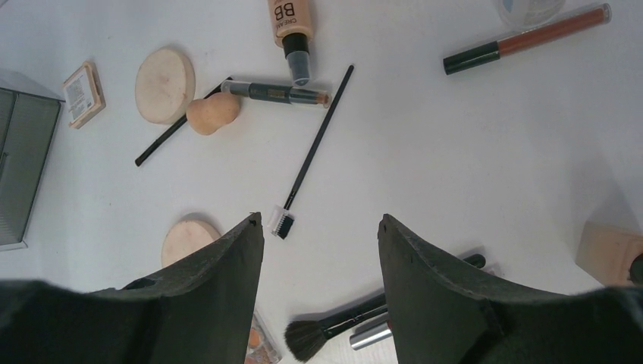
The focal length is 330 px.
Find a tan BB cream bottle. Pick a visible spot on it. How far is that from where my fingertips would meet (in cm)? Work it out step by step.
Where the fingertips would meet: at (320, 219), depth ≈ 14.9 cm
Tan BB cream bottle: at (293, 32), depth ≈ 29.0 cm
Ahead = object depth - fingertip depth = 29.0 - 14.9 = 14.1 cm
Right of the fingertips ≈ -2.5 cm
Down from the fingertips ≈ -15.0 cm
Straight-line distance = √(ahead² + right² + down²) = √(14.1² + (-2.5)² + (-15.0)²) = 20.7 cm
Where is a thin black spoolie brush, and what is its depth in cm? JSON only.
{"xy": [282, 219], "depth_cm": 32.0}
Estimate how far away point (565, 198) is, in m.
0.227
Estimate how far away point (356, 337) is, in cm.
27.9
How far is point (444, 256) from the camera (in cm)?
9.6
